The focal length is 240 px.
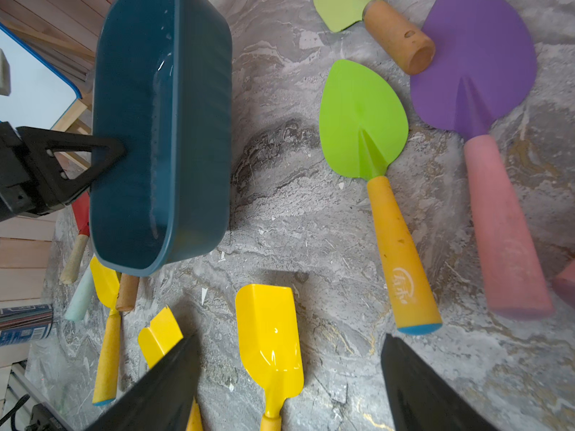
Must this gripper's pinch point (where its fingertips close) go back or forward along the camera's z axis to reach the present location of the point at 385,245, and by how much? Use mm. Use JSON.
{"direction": "forward", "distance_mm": 69}

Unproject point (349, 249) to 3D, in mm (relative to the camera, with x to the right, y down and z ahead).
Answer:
(53, 27, 206)

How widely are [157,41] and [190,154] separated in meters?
0.187

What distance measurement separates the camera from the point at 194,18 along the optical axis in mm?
189

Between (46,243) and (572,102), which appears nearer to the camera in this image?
(572,102)

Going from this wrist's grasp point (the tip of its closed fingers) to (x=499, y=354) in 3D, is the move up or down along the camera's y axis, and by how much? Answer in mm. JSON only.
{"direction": "down", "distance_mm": 30}

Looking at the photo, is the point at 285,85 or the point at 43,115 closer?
the point at 285,85

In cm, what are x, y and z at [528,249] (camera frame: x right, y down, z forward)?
(12.7, 1.7, 12.5)

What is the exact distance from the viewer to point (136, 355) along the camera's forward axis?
342 millimetres

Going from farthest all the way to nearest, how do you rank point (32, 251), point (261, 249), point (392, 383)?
point (32, 251), point (261, 249), point (392, 383)

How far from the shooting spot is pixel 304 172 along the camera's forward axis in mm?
243

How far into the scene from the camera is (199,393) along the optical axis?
0.269 metres

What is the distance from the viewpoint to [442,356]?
16.2 centimetres

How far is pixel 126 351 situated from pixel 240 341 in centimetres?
23.9

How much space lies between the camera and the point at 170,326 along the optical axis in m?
0.283

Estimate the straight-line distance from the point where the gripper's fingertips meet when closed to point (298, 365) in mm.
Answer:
125

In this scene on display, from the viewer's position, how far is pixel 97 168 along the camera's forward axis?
0.249m

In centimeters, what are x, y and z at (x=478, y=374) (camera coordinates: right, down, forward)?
(12.1, 9.3, 15.1)

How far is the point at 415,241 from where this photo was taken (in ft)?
0.592

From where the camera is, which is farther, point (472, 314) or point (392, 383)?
point (472, 314)

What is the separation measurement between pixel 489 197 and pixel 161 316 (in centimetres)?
33.5

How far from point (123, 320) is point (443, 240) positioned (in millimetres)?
431

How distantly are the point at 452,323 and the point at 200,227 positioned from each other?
0.194 meters

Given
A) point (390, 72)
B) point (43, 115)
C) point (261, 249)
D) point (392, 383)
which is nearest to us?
point (392, 383)

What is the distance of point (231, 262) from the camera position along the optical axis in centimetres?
27.5

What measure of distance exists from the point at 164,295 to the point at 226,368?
5.28 inches

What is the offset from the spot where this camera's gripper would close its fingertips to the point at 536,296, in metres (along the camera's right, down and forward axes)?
(0.120, -0.013, 0.021)
